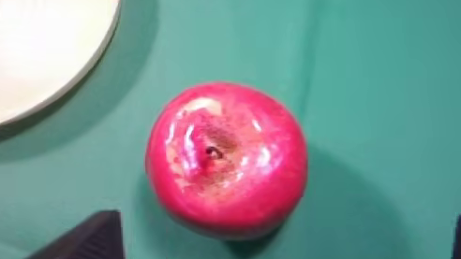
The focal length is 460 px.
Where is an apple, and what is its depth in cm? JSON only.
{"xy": [228, 159], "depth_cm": 20.5}
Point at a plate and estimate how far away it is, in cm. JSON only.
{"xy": [32, 2], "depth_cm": 31.1}
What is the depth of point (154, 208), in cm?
26.8
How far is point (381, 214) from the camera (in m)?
0.259
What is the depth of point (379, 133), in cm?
27.4
